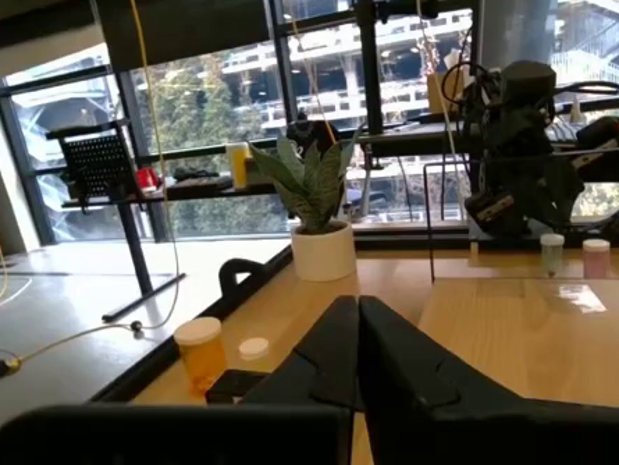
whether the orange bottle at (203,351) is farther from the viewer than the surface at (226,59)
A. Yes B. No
B
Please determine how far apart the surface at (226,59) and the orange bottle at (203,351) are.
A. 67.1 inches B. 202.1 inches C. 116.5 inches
C
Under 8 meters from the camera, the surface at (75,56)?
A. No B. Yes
B
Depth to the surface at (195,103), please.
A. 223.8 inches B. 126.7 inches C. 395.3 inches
B
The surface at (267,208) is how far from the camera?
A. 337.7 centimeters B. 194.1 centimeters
A
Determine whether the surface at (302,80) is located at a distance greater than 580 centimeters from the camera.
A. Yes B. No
B
